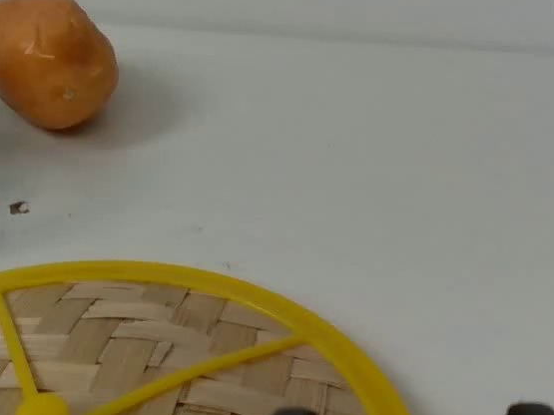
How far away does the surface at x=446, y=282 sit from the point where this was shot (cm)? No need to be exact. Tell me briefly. Looks like 37 cm.
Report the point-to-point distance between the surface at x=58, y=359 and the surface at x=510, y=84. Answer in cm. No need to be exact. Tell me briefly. approx 32 cm
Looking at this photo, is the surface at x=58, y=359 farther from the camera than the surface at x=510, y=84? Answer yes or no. No.
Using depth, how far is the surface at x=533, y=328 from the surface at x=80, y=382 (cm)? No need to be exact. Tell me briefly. That's roughly 17 cm.
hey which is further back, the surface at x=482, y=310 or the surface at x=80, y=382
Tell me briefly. The surface at x=482, y=310, by depth.
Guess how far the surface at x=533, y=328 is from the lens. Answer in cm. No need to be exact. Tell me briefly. Estimated at 35 cm.
